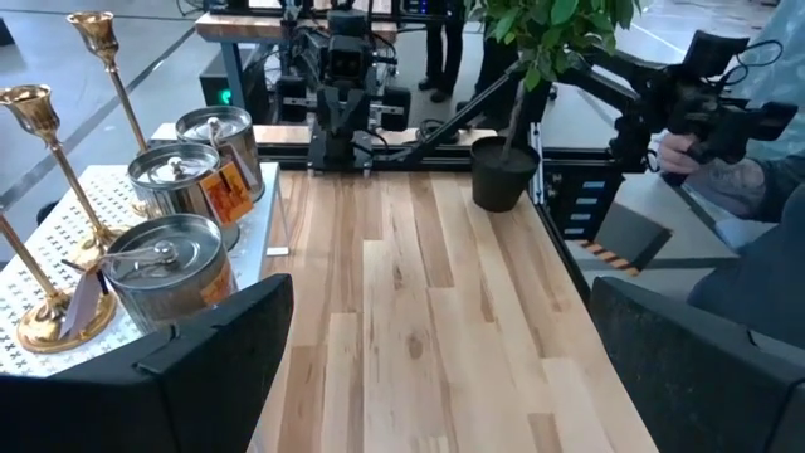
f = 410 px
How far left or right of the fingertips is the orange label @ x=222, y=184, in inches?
It comes to 7 in left.
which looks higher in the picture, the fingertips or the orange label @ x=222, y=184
In the picture, the orange label @ x=222, y=184 appears higher than the fingertips.
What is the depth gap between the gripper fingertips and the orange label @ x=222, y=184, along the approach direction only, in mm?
I'd say 254 mm.
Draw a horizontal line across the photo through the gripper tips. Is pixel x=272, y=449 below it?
Yes.
